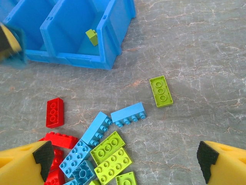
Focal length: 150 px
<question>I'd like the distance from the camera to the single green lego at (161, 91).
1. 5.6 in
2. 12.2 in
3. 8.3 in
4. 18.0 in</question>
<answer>2</answer>
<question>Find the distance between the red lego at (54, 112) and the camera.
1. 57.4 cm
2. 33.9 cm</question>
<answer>2</answer>
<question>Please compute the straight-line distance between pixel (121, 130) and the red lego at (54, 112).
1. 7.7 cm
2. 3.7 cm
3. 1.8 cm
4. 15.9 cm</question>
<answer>4</answer>
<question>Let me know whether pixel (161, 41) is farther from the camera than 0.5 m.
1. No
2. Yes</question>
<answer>1</answer>
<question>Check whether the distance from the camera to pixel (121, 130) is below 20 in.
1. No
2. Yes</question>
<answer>2</answer>
